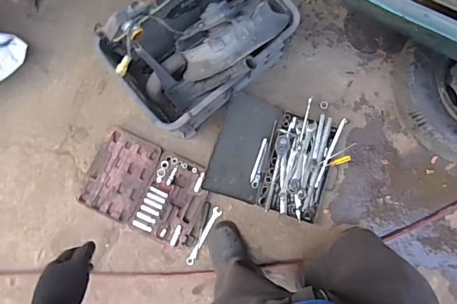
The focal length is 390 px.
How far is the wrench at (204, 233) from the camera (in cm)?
129.0
